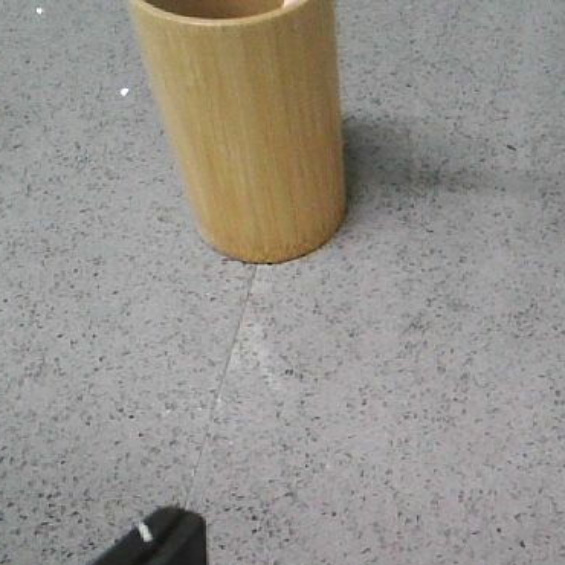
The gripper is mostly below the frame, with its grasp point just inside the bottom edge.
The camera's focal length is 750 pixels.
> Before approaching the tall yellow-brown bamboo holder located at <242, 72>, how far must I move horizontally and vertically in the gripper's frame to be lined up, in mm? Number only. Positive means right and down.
(-61, -68)
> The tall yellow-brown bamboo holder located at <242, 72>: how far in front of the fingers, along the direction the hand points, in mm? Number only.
204
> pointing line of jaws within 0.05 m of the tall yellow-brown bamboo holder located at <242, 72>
No
